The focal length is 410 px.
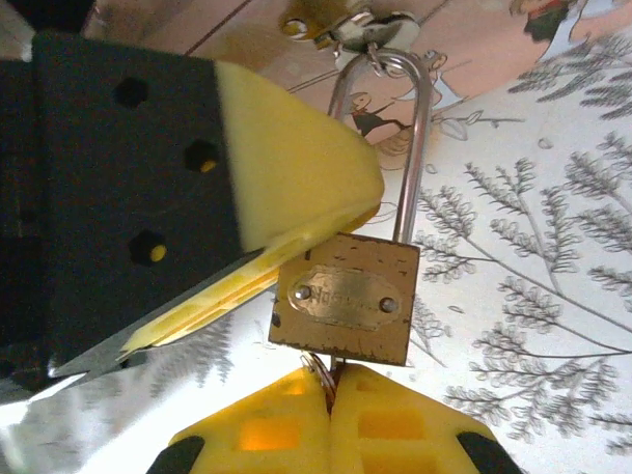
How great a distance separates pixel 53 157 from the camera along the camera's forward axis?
65 mm

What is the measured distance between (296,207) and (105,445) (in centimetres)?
28.4

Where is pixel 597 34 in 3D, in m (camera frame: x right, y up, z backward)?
(0.083, 0.060, -0.117)

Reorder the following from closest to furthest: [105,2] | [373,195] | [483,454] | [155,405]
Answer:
[483,454] → [373,195] → [105,2] → [155,405]

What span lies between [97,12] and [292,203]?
98mm

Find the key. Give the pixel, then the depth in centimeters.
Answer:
(324, 368), 8.7 centimeters

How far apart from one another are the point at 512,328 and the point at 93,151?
0.402ft

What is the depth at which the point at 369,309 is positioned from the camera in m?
0.082

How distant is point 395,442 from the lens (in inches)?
2.39

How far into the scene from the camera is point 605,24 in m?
0.113

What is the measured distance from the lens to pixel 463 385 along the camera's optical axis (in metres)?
0.133

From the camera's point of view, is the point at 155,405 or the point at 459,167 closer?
the point at 459,167

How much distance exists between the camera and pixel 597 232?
11.4 centimetres

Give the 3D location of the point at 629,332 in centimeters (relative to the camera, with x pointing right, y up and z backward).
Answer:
(8.6, -2.6, -10.8)

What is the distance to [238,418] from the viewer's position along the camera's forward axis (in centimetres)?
6.9

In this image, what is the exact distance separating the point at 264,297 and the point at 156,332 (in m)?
0.120

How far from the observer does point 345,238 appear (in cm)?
8.5

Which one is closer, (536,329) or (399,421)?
(399,421)

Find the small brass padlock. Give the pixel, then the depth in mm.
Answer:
(345,300), 82 mm
